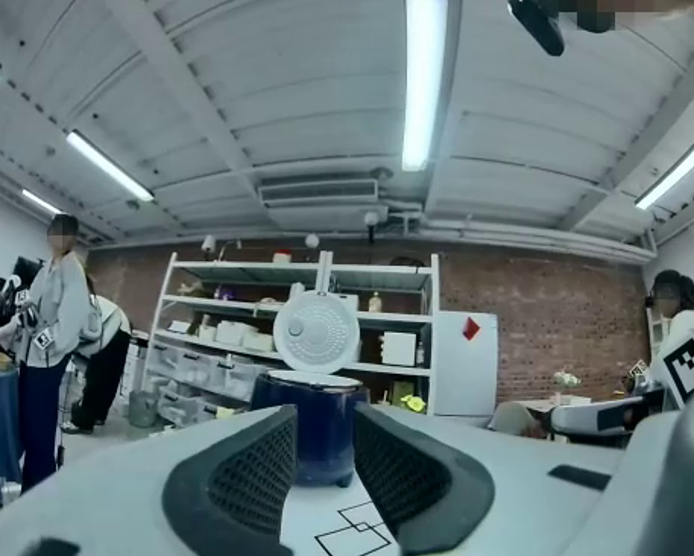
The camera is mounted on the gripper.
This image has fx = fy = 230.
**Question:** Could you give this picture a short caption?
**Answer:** A gripper's view of a dark blue pot and its pale lid in a busy workshop with shelves and people.

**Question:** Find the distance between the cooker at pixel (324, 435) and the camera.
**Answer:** approx. 0.37 meters

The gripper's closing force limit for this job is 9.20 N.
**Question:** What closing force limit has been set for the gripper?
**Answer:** The closing force limit is set to 9.20 N.

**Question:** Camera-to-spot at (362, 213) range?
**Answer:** approx. 2.39 meters

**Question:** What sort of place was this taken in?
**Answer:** It looks like an indoor workshop or lab with a brick wall, white shelving and a white ceiling.

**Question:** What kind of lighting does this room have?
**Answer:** It's lit by long, bright tube-style lights on the ceiling.

